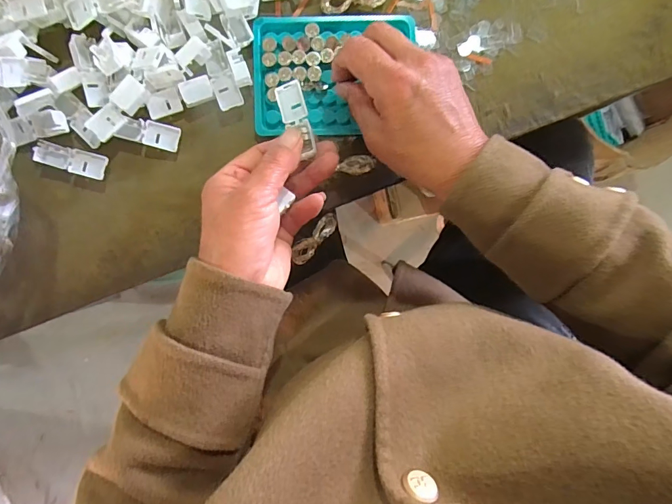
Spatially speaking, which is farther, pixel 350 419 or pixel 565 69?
pixel 565 69

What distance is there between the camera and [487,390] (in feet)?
0.727

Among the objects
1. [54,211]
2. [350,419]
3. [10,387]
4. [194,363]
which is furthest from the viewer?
[10,387]

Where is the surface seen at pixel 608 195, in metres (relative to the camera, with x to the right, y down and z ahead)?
(0.176, -0.036, 0.266)

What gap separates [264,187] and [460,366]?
0.159 meters

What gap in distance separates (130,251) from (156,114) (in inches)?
4.40

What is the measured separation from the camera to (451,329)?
0.783 ft

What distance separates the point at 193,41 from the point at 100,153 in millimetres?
115

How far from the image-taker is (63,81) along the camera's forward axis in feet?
0.954

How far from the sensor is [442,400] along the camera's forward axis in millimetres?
218

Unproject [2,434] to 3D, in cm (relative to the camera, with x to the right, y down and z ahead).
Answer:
(-84.5, 46.2, 97.0)

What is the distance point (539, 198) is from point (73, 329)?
115.5 cm

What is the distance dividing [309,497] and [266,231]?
0.484 ft

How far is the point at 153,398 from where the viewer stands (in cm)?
23.2

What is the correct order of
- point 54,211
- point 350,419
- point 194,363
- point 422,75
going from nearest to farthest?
1. point 350,419
2. point 194,363
3. point 422,75
4. point 54,211

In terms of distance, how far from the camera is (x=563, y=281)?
0.877ft

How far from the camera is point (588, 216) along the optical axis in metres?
0.251

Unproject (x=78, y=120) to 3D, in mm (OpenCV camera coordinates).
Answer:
(-204, -104, 305)

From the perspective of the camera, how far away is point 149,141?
0.310 m

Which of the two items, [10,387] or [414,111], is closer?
[414,111]

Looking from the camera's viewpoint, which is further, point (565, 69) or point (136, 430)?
point (565, 69)

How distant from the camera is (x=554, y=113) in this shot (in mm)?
337

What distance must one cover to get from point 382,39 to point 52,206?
0.931 feet
